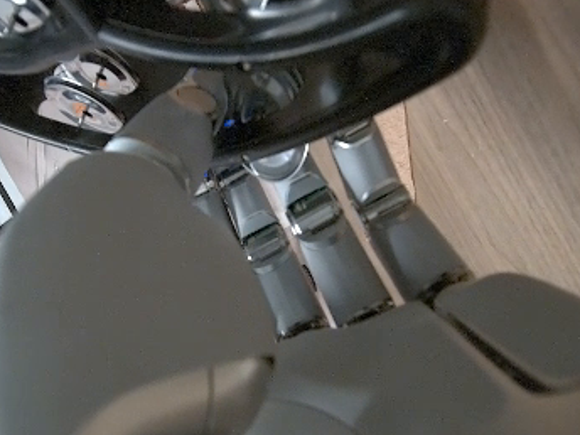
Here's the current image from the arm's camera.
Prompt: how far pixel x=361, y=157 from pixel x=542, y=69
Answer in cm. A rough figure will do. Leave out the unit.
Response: 8

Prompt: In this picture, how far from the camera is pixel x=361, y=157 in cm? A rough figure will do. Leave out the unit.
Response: 13

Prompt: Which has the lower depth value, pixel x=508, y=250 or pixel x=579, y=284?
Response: pixel x=579, y=284

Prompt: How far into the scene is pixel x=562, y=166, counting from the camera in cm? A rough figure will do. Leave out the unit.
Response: 17

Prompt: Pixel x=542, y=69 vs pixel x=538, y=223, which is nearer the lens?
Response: pixel x=542, y=69

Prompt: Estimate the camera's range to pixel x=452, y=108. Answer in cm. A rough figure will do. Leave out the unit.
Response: 21

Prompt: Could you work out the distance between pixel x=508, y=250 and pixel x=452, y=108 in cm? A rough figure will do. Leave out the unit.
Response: 8

